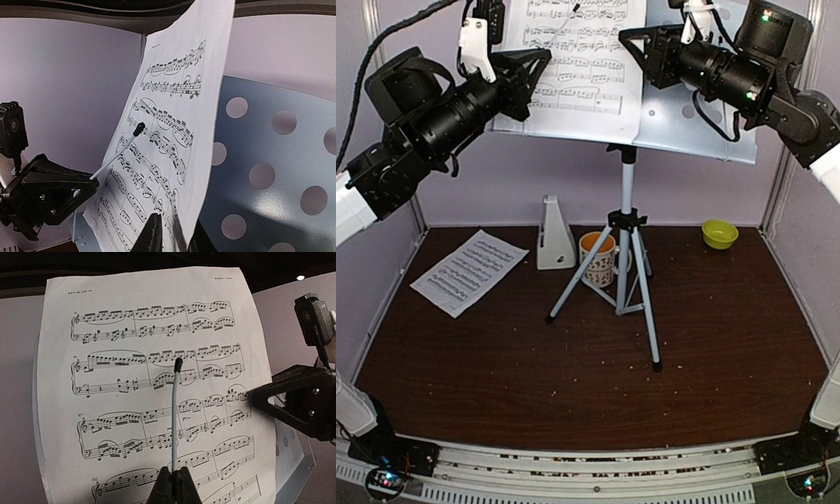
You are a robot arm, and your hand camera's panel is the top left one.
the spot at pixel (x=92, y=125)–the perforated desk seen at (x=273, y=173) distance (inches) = 27.8
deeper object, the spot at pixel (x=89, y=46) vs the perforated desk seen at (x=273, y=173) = spot at pixel (x=89, y=46)
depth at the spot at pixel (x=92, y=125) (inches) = 27.2
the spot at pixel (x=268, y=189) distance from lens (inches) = 4.2
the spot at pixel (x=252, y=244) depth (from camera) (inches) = 3.8
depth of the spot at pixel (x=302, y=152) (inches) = 3.9
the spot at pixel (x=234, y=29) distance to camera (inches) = 18.9
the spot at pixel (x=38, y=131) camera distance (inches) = 20.8
